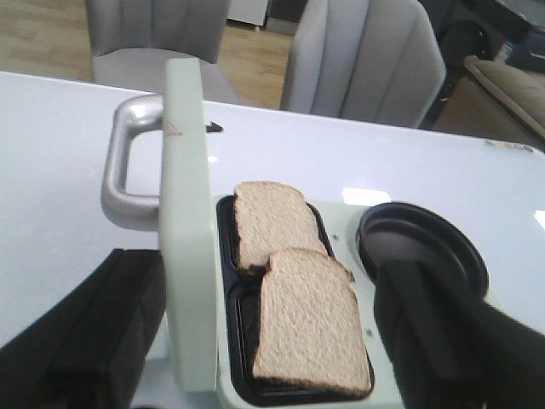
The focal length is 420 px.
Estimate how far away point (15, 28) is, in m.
2.423
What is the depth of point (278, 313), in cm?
40.1
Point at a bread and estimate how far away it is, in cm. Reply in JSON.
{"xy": [311, 347], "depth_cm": 38.8}
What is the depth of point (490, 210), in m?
0.767
